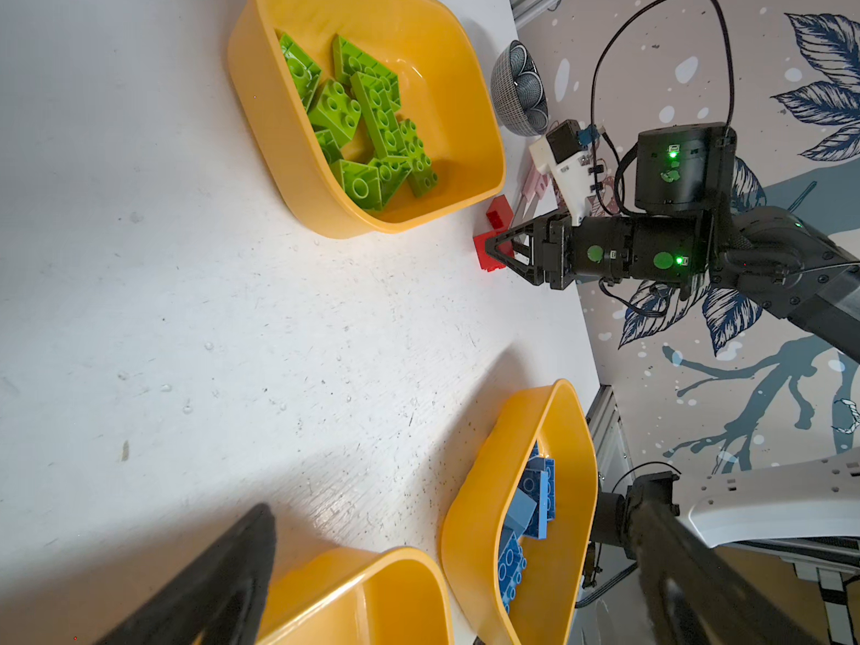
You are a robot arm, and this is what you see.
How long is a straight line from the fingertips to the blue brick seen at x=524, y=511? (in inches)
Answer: around 12.6 inches
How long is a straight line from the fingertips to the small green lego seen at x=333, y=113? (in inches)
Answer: around 10.4 inches
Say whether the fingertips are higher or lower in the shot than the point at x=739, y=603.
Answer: higher
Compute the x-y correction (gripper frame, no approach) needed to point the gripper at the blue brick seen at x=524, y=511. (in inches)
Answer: 2.9 inches to the right / 9.8 inches down
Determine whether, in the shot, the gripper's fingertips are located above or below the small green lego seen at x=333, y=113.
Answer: below
